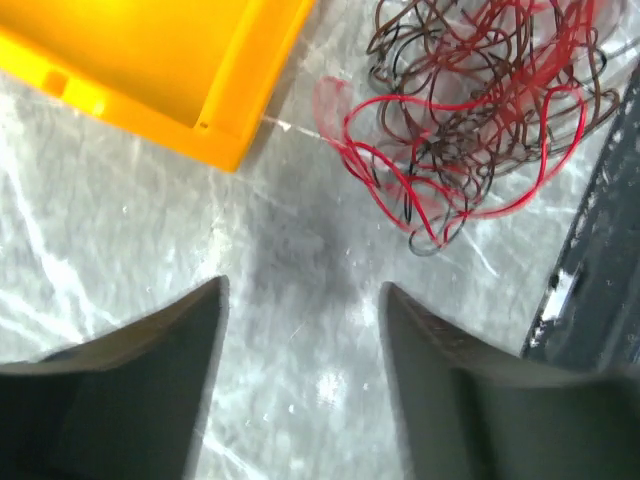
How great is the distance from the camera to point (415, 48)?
20.5 cm

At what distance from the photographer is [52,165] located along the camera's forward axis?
7.93 inches

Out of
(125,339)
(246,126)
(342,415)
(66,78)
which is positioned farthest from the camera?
(342,415)

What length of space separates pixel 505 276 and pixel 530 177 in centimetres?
5.7

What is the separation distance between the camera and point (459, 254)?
0.719 ft

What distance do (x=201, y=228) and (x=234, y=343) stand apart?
0.217ft

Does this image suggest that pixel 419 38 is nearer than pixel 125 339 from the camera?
No

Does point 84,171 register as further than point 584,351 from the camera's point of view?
No

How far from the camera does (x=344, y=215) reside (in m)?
0.21

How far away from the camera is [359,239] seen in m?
0.21

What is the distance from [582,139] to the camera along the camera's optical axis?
0.22 m

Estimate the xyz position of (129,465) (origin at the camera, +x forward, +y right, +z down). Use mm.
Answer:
(80, -39, 46)

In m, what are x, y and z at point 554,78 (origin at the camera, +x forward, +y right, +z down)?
(0.211, 0.128, -0.089)

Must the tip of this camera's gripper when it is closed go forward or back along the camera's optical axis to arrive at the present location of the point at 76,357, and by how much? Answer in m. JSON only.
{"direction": "back", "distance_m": 0.073}

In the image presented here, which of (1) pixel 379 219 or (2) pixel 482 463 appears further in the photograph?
(1) pixel 379 219

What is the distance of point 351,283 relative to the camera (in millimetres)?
217

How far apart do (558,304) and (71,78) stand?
25.6 cm

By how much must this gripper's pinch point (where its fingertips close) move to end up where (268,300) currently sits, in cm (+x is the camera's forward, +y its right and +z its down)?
(6.6, -2.2, 1.4)

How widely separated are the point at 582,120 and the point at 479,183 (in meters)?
0.07

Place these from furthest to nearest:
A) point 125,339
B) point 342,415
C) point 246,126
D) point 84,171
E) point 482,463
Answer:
point 342,415 → point 84,171 → point 246,126 → point 125,339 → point 482,463

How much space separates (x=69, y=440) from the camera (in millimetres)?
61

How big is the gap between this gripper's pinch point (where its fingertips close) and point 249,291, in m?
0.07

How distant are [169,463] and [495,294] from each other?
189 millimetres

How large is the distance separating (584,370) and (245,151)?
23.0 centimetres

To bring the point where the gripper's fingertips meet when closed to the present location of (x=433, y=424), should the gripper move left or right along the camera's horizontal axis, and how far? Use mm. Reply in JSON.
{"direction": "right", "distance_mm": 31}

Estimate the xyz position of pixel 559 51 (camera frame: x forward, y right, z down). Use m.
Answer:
(0.209, 0.130, -0.103)

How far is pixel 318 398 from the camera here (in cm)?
22.4
